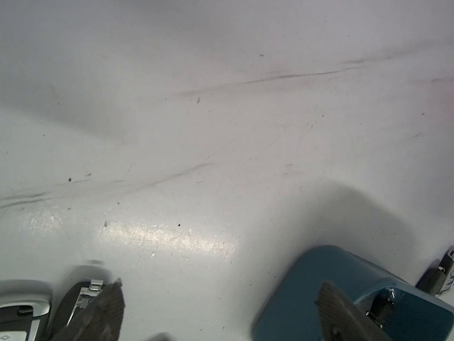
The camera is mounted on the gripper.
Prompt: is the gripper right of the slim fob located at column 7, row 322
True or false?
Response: True

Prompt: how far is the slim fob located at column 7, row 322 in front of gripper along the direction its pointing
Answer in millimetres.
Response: The slim fob located at column 7, row 322 is 21 millimetres ahead.

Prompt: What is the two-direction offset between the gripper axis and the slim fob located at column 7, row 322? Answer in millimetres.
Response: It's 125 millimetres left and 57 millimetres down in the gripper's frame.

